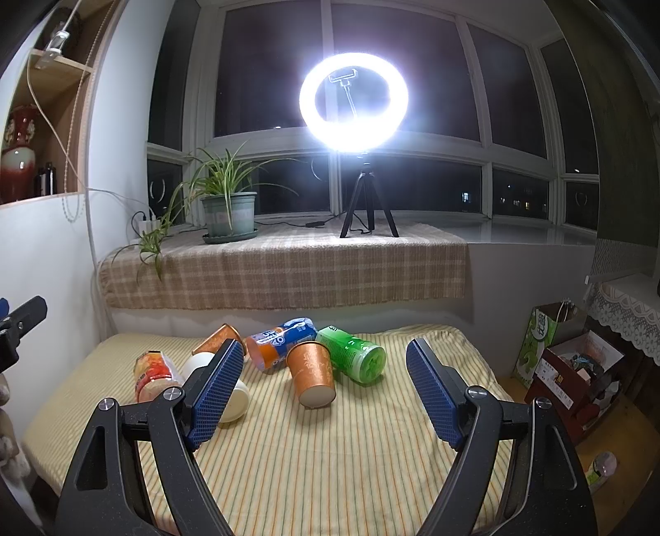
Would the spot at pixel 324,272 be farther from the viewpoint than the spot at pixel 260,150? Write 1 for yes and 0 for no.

0

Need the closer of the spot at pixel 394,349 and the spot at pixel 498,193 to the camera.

The spot at pixel 394,349

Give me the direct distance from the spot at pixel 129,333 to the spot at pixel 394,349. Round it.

Around 0.65 metres

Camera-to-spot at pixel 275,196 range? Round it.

Around 1.22 metres

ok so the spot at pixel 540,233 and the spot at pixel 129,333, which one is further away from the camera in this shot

The spot at pixel 540,233

